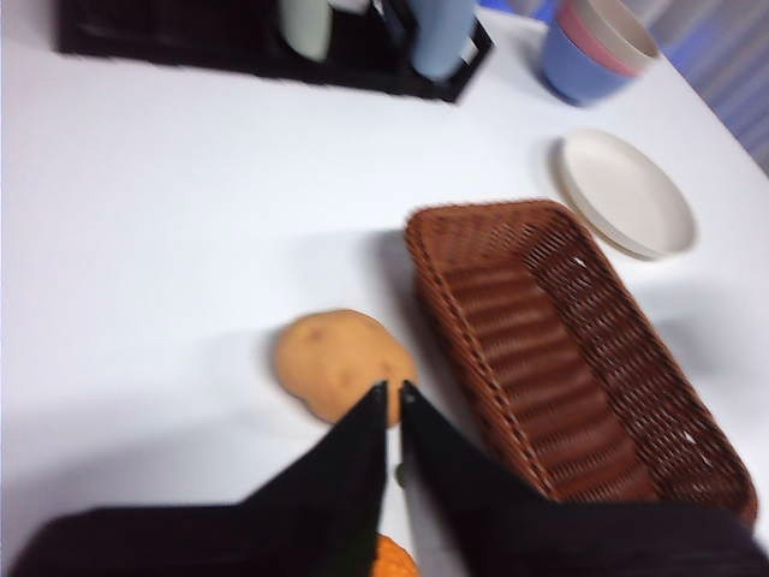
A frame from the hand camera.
Measured along the approach axis, the fingertips are short of the basket at (565, 361) by 0.293 m.
Projected onto the approach axis, the distance from the fingertips to the potato at (343, 366) comes to 0.167 m.
Relative to the end effector, the basket at (565, 361) falls on the right.
Relative to the jaws, the side-to-side position of the potato at (343, 366) is 0.030 m left.
